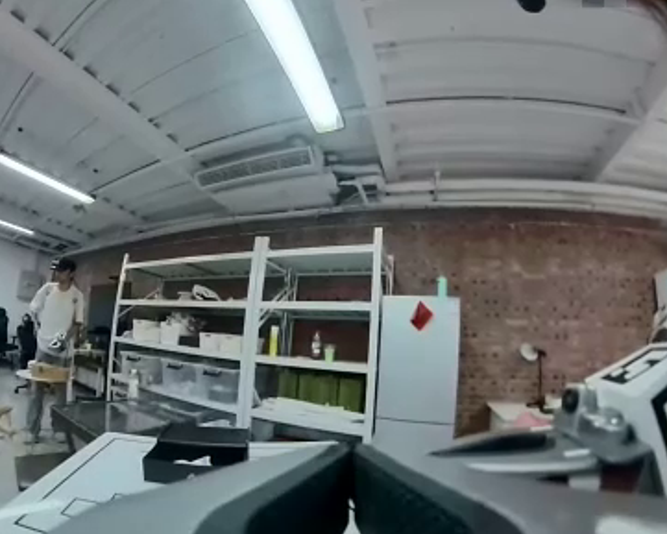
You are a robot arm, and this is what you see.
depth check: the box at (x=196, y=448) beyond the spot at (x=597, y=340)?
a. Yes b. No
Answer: b
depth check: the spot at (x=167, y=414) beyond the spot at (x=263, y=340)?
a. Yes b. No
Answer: b
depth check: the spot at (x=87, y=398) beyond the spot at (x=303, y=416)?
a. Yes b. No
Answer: a
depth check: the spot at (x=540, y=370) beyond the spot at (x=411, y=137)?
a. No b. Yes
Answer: a
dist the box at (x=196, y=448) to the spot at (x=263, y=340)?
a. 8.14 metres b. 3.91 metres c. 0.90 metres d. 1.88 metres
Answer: d
